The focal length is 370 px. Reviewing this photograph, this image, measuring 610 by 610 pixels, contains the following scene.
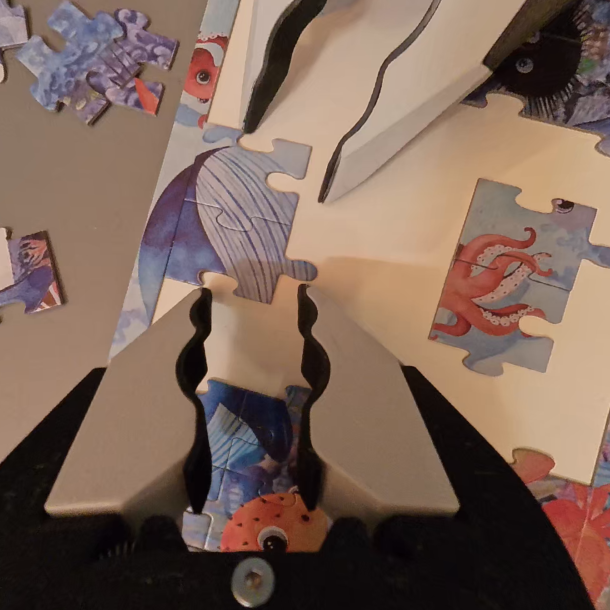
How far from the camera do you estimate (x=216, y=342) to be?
150 mm

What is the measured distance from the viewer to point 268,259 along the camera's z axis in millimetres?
156

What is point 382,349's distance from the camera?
0.105 m

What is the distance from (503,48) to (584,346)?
11.5 cm

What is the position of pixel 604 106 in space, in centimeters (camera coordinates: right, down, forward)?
(11.7, -7.8, 17.2)

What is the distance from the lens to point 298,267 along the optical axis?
0.512 ft

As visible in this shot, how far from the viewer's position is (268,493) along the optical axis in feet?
0.475

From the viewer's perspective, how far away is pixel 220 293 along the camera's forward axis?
0.500 ft

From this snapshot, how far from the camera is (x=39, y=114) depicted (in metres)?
0.156

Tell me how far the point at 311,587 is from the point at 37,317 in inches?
6.20

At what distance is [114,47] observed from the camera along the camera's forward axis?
0.520ft

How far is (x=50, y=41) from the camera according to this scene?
0.160 metres

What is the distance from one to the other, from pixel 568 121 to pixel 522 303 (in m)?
0.076

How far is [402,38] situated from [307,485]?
180 millimetres

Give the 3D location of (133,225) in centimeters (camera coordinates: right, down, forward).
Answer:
(-7.6, -3.4, 15.3)

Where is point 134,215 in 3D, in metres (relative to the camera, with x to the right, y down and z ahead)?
(-0.076, -0.039, 0.154)
